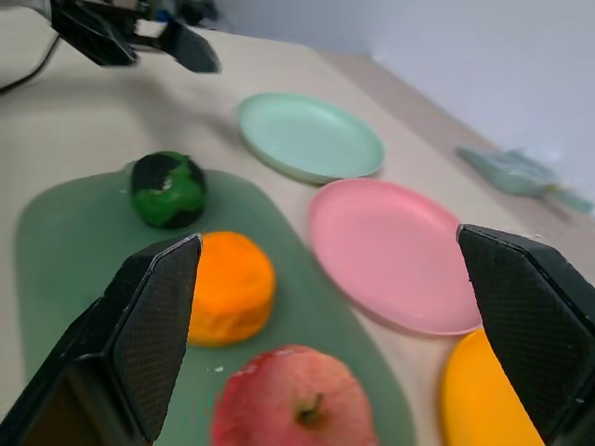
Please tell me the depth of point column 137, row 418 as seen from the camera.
approximately 6.3 centimeters
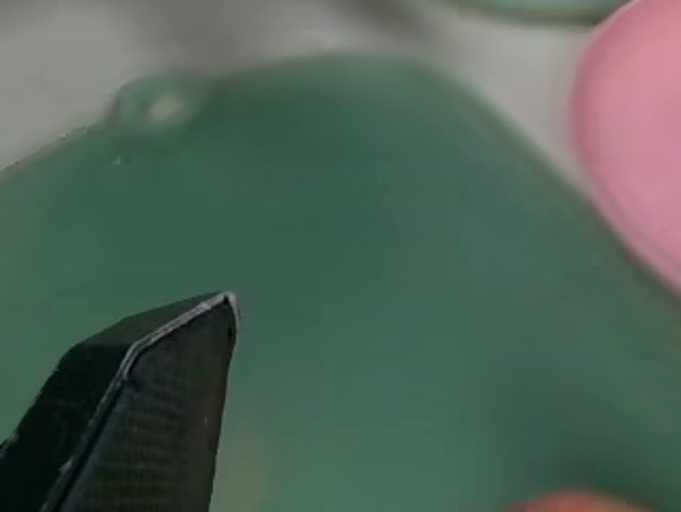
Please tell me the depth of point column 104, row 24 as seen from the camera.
approximately 38.3 centimeters
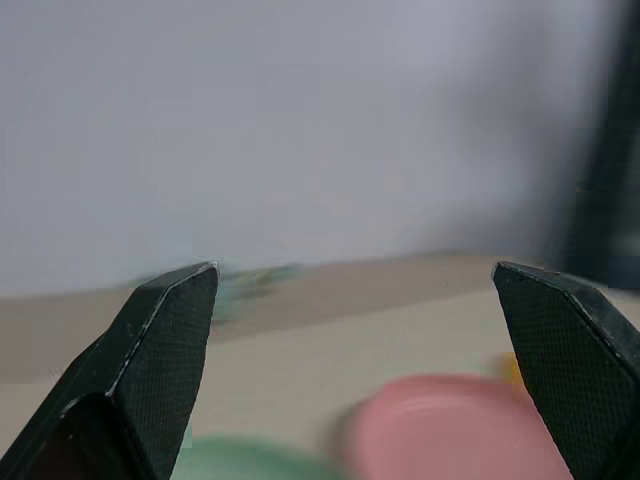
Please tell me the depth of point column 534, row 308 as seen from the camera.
approximately 8.2 centimeters
